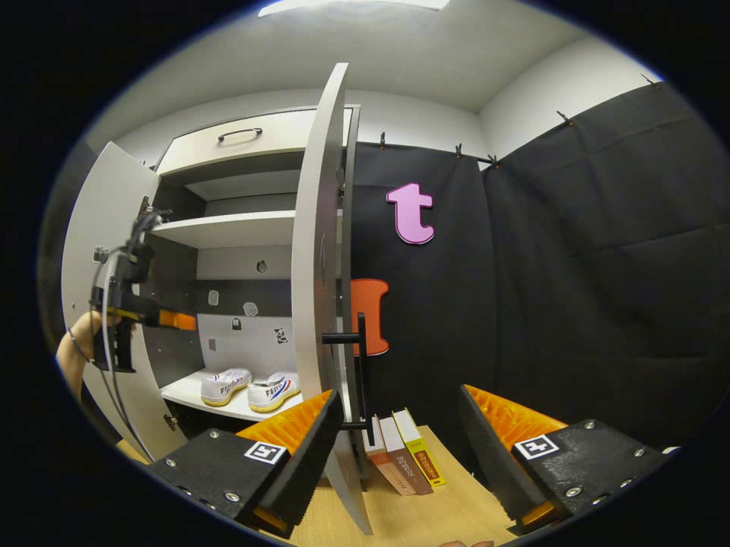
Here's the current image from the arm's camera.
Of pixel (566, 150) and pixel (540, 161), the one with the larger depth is pixel (540, 161).
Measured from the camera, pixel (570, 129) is 498 mm away.
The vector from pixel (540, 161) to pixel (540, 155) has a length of 35 mm.
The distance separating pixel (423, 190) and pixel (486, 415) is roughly 947 mm.
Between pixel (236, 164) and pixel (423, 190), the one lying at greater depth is pixel (423, 190).
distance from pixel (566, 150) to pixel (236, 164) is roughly 1055 mm
